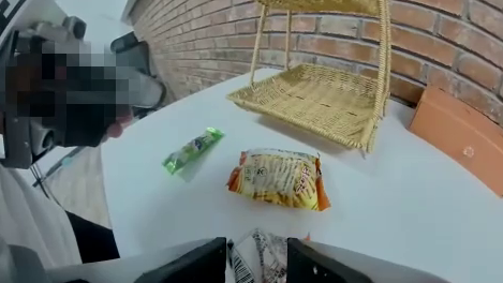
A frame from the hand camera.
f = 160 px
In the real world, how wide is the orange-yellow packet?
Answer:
~5.4 centimetres
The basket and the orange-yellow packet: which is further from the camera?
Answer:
the basket
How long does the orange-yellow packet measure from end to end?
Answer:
~8.6 centimetres
